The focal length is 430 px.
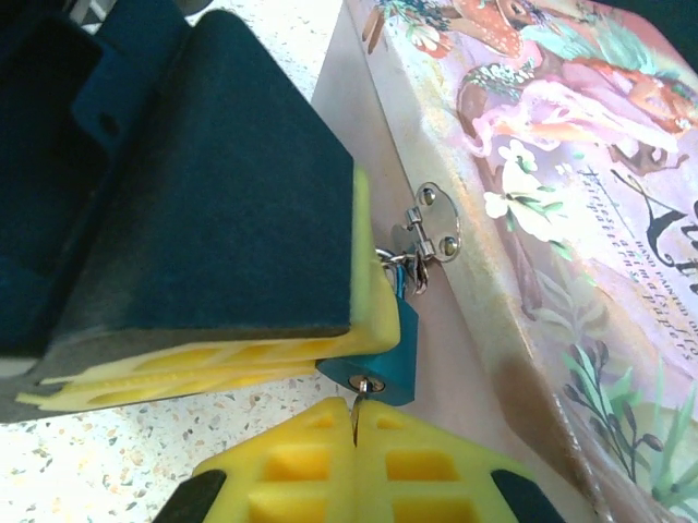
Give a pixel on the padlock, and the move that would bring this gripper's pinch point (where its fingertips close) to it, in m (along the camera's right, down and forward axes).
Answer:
[392,354], offset (0.008, -0.015, 0.002)

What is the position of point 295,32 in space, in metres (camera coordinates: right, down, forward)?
(-0.035, -0.149, 0.271)

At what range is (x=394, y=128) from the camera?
0.428 ft

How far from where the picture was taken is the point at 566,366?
0.097 metres

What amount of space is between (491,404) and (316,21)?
0.273 meters

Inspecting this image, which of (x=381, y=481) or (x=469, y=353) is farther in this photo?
(x=469, y=353)

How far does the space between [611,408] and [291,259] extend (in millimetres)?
83

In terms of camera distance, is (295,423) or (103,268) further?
(295,423)

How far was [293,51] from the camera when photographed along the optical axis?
0.261m

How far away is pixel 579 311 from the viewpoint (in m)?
0.106

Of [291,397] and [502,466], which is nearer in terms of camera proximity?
[502,466]

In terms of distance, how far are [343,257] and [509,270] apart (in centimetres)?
5.7

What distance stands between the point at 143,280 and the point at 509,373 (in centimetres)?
8.6

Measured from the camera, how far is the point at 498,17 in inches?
6.59

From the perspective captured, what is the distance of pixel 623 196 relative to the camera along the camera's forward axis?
0.448 ft

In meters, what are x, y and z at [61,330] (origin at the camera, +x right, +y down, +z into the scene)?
(-0.026, 0.006, 0.038)

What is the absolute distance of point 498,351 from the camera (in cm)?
10.2

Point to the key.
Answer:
(356, 401)

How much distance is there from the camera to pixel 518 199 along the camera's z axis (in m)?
0.119
